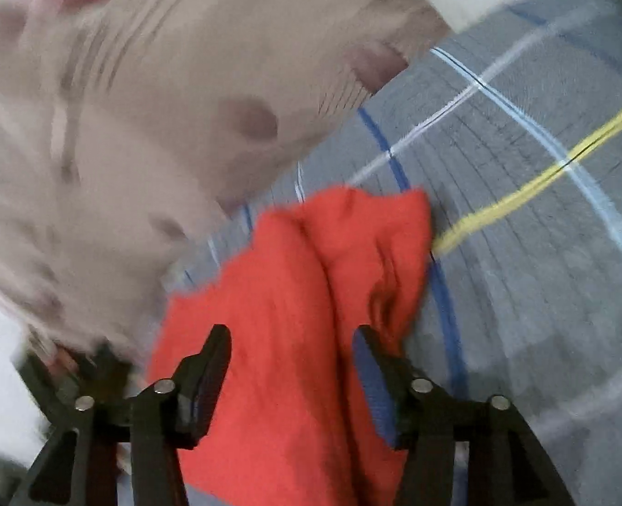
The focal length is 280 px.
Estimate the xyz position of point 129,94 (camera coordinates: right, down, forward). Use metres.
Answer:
(-0.199, -0.181, 0.233)

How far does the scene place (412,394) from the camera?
74mm

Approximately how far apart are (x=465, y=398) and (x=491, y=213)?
0.315 feet

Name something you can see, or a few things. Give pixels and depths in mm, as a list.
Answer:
- red garment (301, 314): 157 mm

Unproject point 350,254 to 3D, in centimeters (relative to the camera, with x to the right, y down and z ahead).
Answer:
(2.4, 0.1, 17.3)

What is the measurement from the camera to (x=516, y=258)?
4.41 inches

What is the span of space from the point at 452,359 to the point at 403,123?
0.192m

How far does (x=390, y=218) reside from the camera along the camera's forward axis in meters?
0.163

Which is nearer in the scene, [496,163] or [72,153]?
[496,163]

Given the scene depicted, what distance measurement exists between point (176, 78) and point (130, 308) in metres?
0.676

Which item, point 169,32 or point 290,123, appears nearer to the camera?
point 169,32

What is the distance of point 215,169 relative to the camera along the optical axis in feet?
1.164

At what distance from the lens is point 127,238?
47.3cm

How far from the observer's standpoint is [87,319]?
695 millimetres

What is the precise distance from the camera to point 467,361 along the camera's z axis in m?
0.111

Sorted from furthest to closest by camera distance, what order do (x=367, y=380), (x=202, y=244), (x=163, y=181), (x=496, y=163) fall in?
(x=202, y=244) → (x=163, y=181) → (x=496, y=163) → (x=367, y=380)

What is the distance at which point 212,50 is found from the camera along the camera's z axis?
8.53 inches

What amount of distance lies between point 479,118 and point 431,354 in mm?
161
